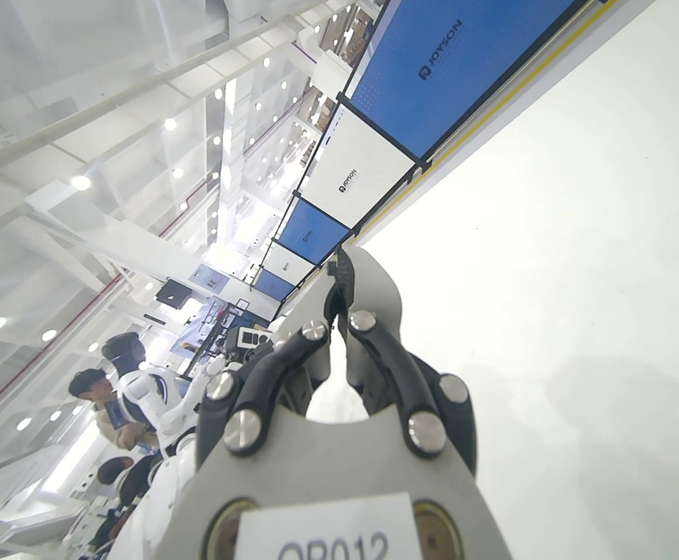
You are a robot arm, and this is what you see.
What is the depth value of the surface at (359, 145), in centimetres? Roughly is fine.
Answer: 243 cm
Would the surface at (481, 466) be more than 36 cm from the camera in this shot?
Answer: No
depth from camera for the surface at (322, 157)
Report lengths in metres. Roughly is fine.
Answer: 2.64 m
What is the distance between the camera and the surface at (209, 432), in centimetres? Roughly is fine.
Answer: 6 cm
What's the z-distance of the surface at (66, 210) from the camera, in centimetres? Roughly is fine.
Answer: 441 cm
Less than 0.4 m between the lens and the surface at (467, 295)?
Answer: Yes
